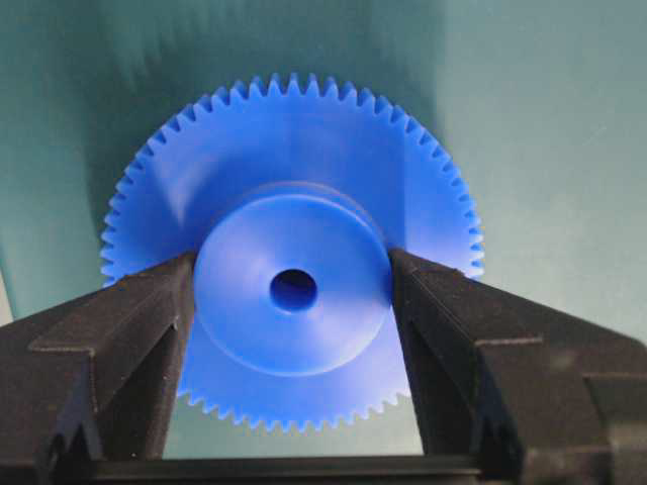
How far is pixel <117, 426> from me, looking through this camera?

4.7 in

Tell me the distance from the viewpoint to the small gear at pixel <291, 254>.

6.0 in

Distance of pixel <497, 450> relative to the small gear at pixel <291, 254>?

3.1 in

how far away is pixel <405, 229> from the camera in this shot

6.4 in

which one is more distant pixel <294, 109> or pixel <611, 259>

pixel <611, 259>

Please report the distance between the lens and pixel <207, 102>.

6.2 in

